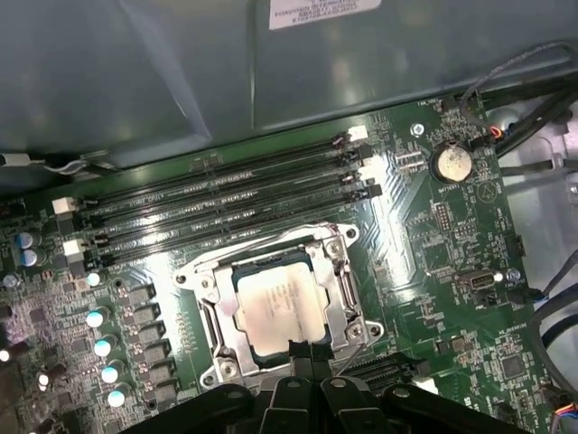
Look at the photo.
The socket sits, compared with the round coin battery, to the left in the photo.
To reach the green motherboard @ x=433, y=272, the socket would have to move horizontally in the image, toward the right.
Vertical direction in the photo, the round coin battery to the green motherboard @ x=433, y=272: down.
